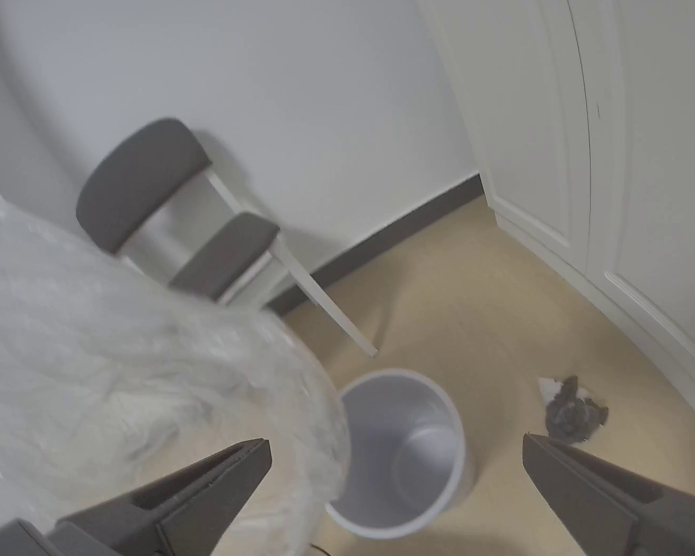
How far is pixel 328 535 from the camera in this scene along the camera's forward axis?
0.448 metres

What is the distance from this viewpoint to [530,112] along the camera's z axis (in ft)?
1.226

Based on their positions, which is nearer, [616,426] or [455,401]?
[616,426]

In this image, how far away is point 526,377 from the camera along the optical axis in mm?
464

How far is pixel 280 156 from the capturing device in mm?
807

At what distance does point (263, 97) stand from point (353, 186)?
38.7 cm

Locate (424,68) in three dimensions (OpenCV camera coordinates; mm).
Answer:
(211, -648, 710)

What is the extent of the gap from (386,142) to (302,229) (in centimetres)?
39.4

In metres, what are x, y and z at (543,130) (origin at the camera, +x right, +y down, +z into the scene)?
(0.323, -0.264, 0.368)

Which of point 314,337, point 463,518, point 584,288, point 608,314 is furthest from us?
point 314,337

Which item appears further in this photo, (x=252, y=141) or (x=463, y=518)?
(x=252, y=141)

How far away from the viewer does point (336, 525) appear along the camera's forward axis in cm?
45.8

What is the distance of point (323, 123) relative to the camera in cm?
77.4

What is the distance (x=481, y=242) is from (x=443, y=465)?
65.7 centimetres

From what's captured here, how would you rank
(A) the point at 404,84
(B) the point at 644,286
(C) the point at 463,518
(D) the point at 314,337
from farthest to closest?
(D) the point at 314,337 → (A) the point at 404,84 → (C) the point at 463,518 → (B) the point at 644,286

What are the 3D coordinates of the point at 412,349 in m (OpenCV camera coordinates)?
(0.167, 0.185, 0.678)

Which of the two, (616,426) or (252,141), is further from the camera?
(252,141)

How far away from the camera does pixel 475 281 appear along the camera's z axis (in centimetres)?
71.3

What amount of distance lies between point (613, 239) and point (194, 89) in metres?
1.033

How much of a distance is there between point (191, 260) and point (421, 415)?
69.3 cm

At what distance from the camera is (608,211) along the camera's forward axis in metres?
0.308

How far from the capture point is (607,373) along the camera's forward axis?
1.197 ft

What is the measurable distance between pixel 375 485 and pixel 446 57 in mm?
906
